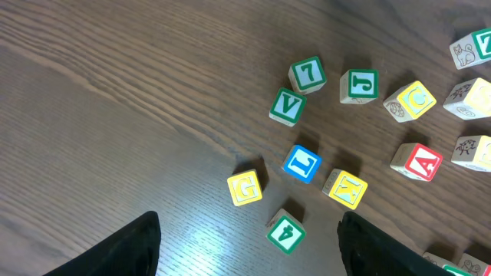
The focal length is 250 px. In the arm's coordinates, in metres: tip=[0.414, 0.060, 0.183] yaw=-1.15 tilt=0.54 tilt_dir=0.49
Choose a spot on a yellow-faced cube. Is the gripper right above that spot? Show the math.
Yellow-faced cube: pixel (244, 186)
Going straight down, the gripper lands at: (251, 184)
Gap right in the image: about -0.008 m
Gap up in the image: about -0.002 m
Image right, in the arm's axes = (cos(yaw), sin(yaw)) = (cos(-1.15), sin(-1.15)) = (0.408, -0.913)
Image up, in the arm's axes = (-sin(yaw), cos(yaw)) = (0.913, 0.408)
Move = gap right * image right + gap up * image up = -0.008 * (0.408, -0.913) + (-0.002) * (0.913, 0.408) = (-0.005, 0.006) m
New position = tip + move = (0.414, 0.060) + (-0.005, 0.006) = (0.409, 0.066) m
Distance to move = sqrt((-0.005)^2 + 0.006^2) = 0.008 m
Lined up (within 0.02 m)? 0.008 < 0.02, so yes
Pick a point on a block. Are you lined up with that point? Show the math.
Block: pixel (345, 188)
Going straight down, the gripper lands at: (251, 184)
Gap right in the image: about 0.094 m
Gap up in the image: about -0.003 m
Image right, in the arm's axes = (cos(yaw), sin(yaw)) = (cos(-1.15), sin(-1.15)) = (0.408, -0.913)
Image up, in the arm's axes = (-sin(yaw), cos(yaw)) = (0.913, 0.408)
Move = gap right * image right + gap up * image up = 0.094 * (0.408, -0.913) + (-0.003) * (0.913, 0.408) = (0.036, -0.087) m
New position = tip + move = (0.414, 0.060) + (0.036, -0.087) = (0.450, -0.027) m
Distance to move = sqrt(0.036^2 + (-0.087)^2) = 0.094 m
Lined up (within 0.02 m)? 0.094 >= 0.02, so no
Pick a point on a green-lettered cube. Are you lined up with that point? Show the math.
Green-lettered cube: pixel (358, 83)
Going straight down, the gripper lands at: (251, 184)
Gap right in the image: about 0.108 m
Gap up in the image: about 0.105 m
Image right, in the arm's axes = (cos(yaw), sin(yaw)) = (cos(-1.15), sin(-1.15)) = (0.408, -0.913)
Image up, in the arm's axes = (-sin(yaw), cos(yaw)) = (0.913, 0.408)
Move = gap right * image right + gap up * image up = 0.108 * (0.408, -0.913) + 0.105 * (0.913, 0.408) = (0.140, -0.056) m
New position = tip + move = (0.414, 0.060) + (0.140, -0.056) = (0.554, 0.004) m
Distance to move = sqrt(0.140^2 + (-0.056)^2) = 0.151 m
Lined up (within 0.02 m)? 0.151 >= 0.02, so no
